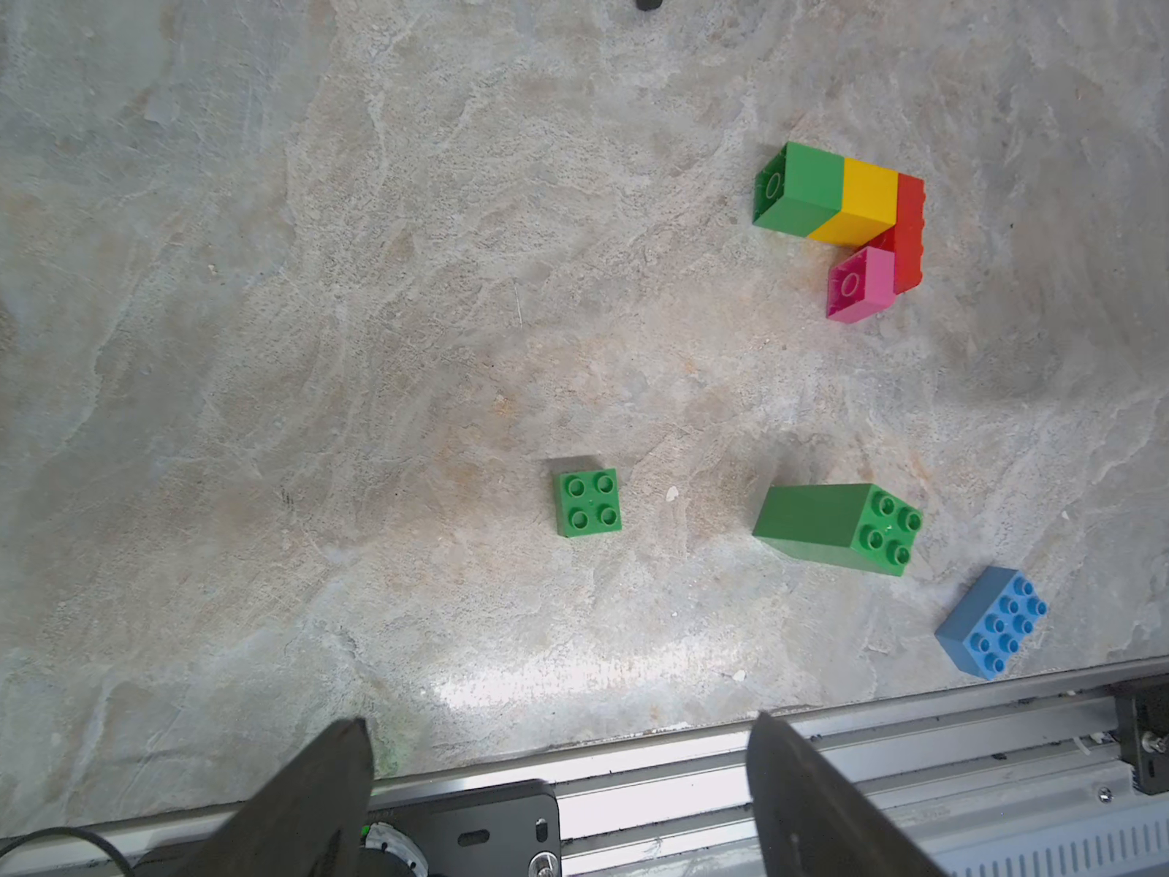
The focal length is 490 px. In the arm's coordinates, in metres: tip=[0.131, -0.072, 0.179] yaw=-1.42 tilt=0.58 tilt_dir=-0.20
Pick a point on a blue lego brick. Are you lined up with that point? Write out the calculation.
Blue lego brick: pixel (997, 613)
Where the gripper would land: (490, 585)
Gap right in the image ≈ 0.319 m
Gap up in the image ≈ -0.026 m
Image right, in the arm's axes = (cos(yaw), sin(yaw)) = (cos(-1.42), sin(-1.42)) = (0.150, -0.989)
Image up, in the arm's axes = (-sin(yaw), cos(yaw)) = (0.989, 0.150)
Move = gap right · image right + gap up · image up = 0.319 · (0.150, -0.989) + (-0.026) · (0.989, 0.150) = (0.022, -0.319) m
Target = tip + move = (0.131, -0.072) + (0.022, -0.319) = (0.153, -0.391) m
Length of the move = √(0.022² + (-0.319)²) = 0.320 m
Lined up (within 0.02 m)? 0.320 ≥ 0.02, so no
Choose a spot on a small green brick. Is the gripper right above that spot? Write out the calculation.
Small green brick: pixel (802, 177)
Where the gripper would land: (490, 585)
Gap right in the image ≈ 0.175 m
Gap up in the image ≈ 0.215 m
Image right, in the arm's axes = (cos(yaw), sin(yaw)) = (cos(-1.42), sin(-1.42)) = (0.150, -0.989)
Image up, in the arm's axes = (-sin(yaw), cos(yaw)) = (0.989, 0.150)
Move = gap right · image right + gap up · image up = 0.175 · (0.150, -0.989) + 0.215 · (0.989, 0.150) = (0.239, -0.141) m
Target = tip + move = (0.131, -0.072) + (0.239, -0.141) = (0.370, -0.213) m
Length of the move = √(0.239² + (-0.141)²) = 0.277 m
Lined up (within 0.02 m)? 0.277 ≥ 0.02, so no
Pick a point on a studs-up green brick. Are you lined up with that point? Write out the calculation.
Studs-up green brick: pixel (846, 525)
Where the gripper would land: (490, 585)
Gap right in the image ≈ 0.162 m
Gap up in the image ≈ 0.031 m
Image right, in the arm's axes = (cos(yaw), sin(yaw)) = (cos(-1.42), sin(-1.42)) = (0.150, -0.989)
Image up, in the arm's axes = (-sin(yaw), cos(yaw)) = (0.989, 0.150)
Move = gap right · image right + gap up · image up = 0.162 · (0.150, -0.989) + 0.031 · (0.989, 0.150) = (0.055, -0.156) m
Target = tip + move = (0.131, -0.072) + (0.055, -0.156) = (0.186, -0.228) m
Length of the move = √(0.055² + (-0.156)²) = 0.165 m
Lined up (within 0.02 m)? 0.165 ≥ 0.02, so no
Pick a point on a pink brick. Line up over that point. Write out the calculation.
Pink brick: pixel (861, 278)
Where the gripper would land: (490, 585)
Gap right in the image ≈ 0.219 m
Gap up in the image ≈ 0.166 m
Image right, in the arm's axes = (cos(yaw), sin(yaw)) = (cos(-1.42), sin(-1.42)) = (0.150, -0.989)
Image up, in the arm's axes = (-sin(yaw), cos(yaw)) = (0.989, 0.150)
Move = gap right · image right + gap up · image up = 0.219 · (0.150, -0.989) + 0.166 · (0.989, 0.150) = (0.197, -0.192) m
Target = tip + move = (0.131, -0.072) + (0.197, -0.192) = (0.328, -0.264) m
Length of the move = √(0.197² + (-0.192)²) = 0.275 m
Lined up before moving (within 0.02 m)? 0.275 ≥ 0.02, so no
